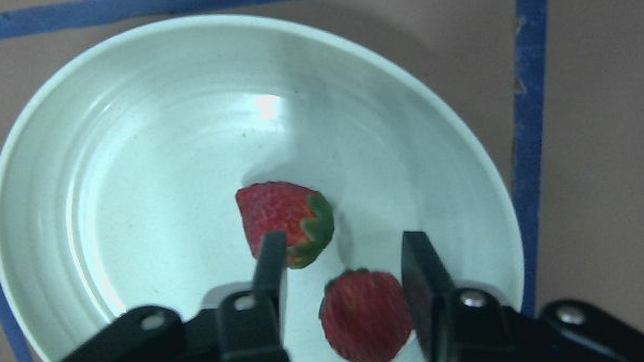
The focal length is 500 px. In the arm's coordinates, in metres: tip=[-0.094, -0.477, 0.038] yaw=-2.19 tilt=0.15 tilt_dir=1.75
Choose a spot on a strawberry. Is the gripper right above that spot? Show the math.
Strawberry: pixel (286, 207)
Spot straight below the gripper: (351, 218)
Gap right in the picture ≈ -0.021 m
Gap up in the picture ≈ 0.014 m
Picture right, in the arm's axes = (cos(yaw), sin(yaw)) = (cos(-2.19), sin(-2.19)) = (-0.580, -0.814)
Picture up, in the arm's axes = (-sin(yaw), cos(yaw)) = (0.814, -0.580)
Move = gap right × picture right + gap up × picture up = -0.021 × (-0.580, -0.814) + 0.014 × (0.814, -0.580) = (0.024, 0.009) m
Goal = tip + move = (-0.094, -0.477) + (0.024, 0.009) = (-0.070, -0.468) m
Distance to move = √(0.024² + 0.009²) = 0.026 m
Lined up (within 0.02 m)? 0.026 ≥ 0.02, so no
